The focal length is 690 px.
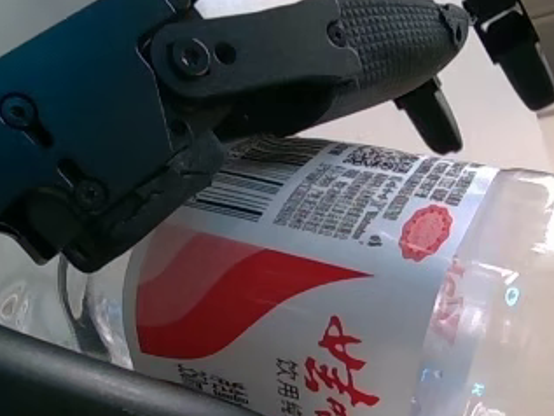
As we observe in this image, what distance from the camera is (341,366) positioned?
8.8cm

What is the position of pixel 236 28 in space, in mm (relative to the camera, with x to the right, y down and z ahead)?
(-5, -23, 92)

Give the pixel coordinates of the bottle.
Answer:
(430, 341)

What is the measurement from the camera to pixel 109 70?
0.085m

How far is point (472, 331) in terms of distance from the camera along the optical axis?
84mm

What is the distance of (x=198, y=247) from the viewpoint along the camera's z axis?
100mm

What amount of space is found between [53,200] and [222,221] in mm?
27

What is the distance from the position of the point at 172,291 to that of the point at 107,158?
0.026 meters

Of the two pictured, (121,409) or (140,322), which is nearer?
(121,409)

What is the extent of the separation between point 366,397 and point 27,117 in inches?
2.09

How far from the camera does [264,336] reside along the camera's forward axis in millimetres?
93

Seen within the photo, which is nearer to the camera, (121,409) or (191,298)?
(121,409)

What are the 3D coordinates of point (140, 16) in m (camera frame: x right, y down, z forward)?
(-0.017, -0.024, 0.088)

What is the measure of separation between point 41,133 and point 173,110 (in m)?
0.016

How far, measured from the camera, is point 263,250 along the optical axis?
0.312 ft

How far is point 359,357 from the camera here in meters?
0.086

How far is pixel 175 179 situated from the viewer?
0.287ft
